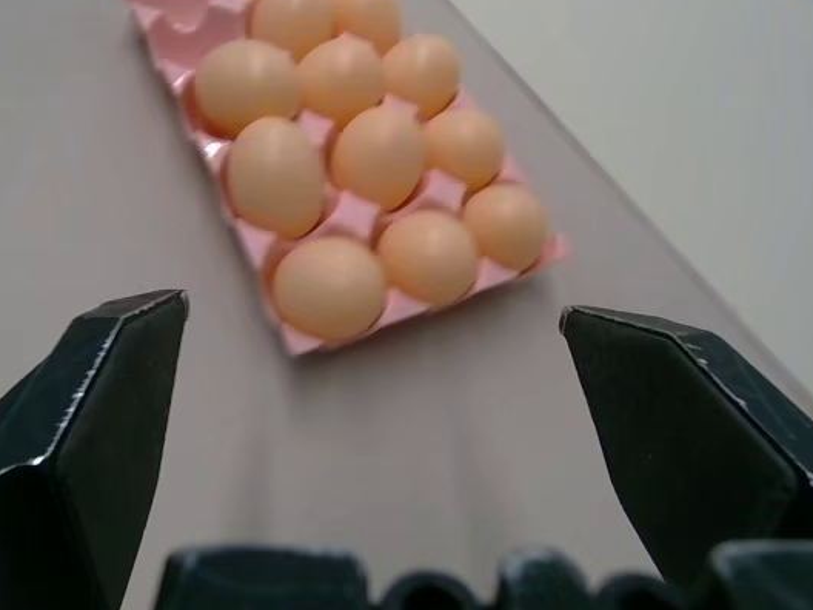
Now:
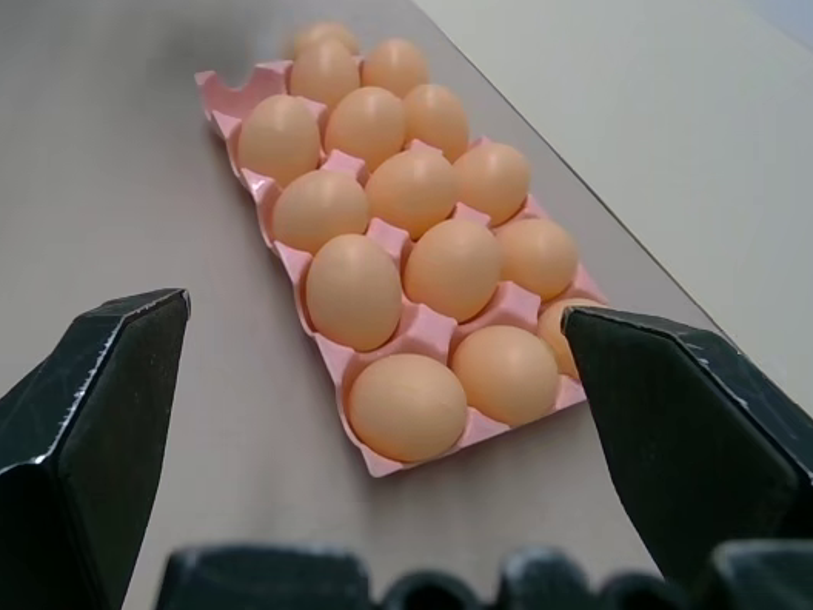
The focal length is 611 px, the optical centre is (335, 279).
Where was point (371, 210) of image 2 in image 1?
[297, 100]
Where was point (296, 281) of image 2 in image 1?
[218, 170]
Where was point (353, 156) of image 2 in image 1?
[280, 47]
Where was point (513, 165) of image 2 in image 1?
[443, 56]
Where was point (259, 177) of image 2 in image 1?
[180, 71]
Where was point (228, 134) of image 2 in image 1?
[148, 26]
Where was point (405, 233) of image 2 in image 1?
[331, 122]
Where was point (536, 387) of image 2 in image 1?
[456, 267]
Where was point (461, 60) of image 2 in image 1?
out of view
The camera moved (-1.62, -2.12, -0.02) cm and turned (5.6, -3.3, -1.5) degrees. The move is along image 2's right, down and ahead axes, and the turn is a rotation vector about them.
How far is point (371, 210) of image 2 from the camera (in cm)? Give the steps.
Match in image 1: (297, 100)
Lens distortion: small
Corrected for the turn = (297, 100) rotated by (-5.6, 3.3, 1.5) degrees = (337, 163)
Shift in y = 163 - 210 = -47 px
Pixels from centre = 163 - 279 = -116 px
Depth = (focal length × move down - pixels from centre × move ahead) / shift = (611 × (-2.12) - (-116) × (-0.02)) / (-47) = (-1295.32 - 2.32) / (-47) = -1297.64 / (-47) = 27.6 cm
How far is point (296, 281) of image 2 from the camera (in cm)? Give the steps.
Match in image 1: (218, 170)
Lens distortion: small
Corrected for the turn = (218, 170) rotated by (-5.6, 3.3, 1.5) degrees = (257, 229)
Shift in y = 229 - 281 = -52 px
Pixels from centre = 229 - 279 = -50 px
Depth = (focal length × move down - pixels from centre × move ahead) / shift = (611 × (-2.12) - (-50) × (-0.02)) / (-52) = (-1295.32 - 1) / (-52) = -1296.32 / (-52) = 24.9 cm
